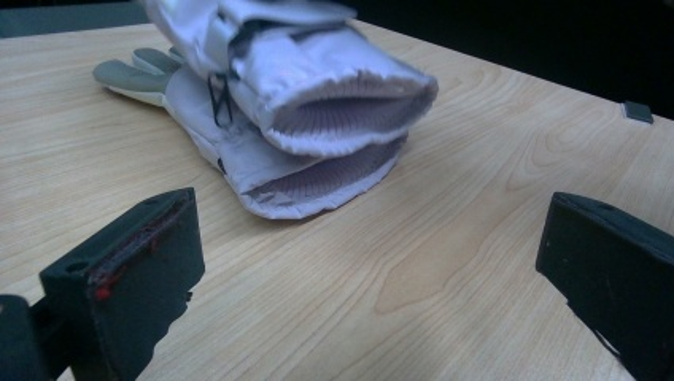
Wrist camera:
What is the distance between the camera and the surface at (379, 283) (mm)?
153 mm
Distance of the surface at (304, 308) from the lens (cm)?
14.0 cm
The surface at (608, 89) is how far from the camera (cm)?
38.4 cm
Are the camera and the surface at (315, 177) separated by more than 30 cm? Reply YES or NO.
NO
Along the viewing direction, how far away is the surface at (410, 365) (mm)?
125 mm
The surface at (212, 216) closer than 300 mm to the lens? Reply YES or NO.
YES
